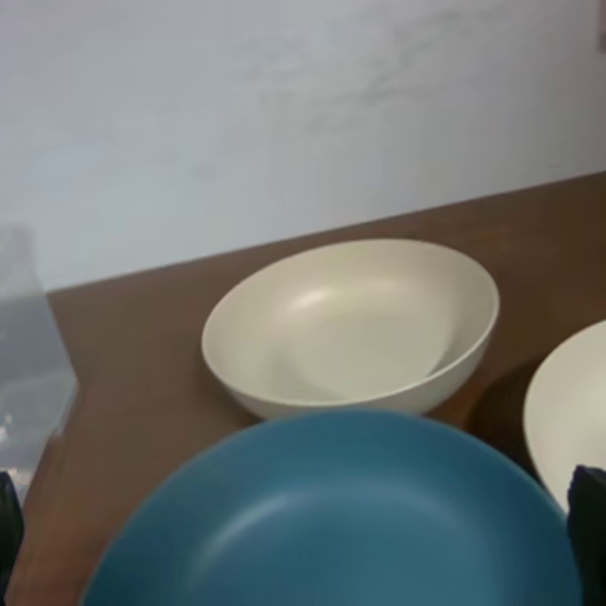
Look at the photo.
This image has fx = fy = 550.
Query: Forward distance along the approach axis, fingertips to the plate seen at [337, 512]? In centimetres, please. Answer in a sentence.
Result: In the pointing direction, the distance still to close between the jaws and the plate seen at [337, 512] is 13.8 centimetres.
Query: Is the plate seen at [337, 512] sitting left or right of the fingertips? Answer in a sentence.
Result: To grasp the plate seen at [337, 512], the jaws have to slide right.
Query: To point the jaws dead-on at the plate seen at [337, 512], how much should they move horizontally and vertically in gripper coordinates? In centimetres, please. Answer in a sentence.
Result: The alignment correction needed for the plate seen at [337, 512] in the end effector's frame is 2.8 centimetres to the right and 14.4 centimetres down.
